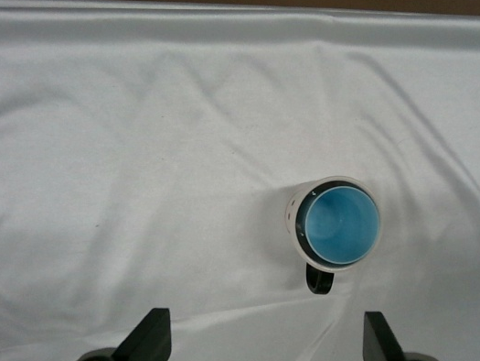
gripper tip distance to the cup @ (333, 219): 0.266 m
the cloth @ (162, 127) lateral position vs fingertips: Left by 0.134 m
the cloth @ (162, 127) depth (from camera): 0.397 m
gripper-frame up/down to the cloth @ (162, 127): Up by 0.117 m
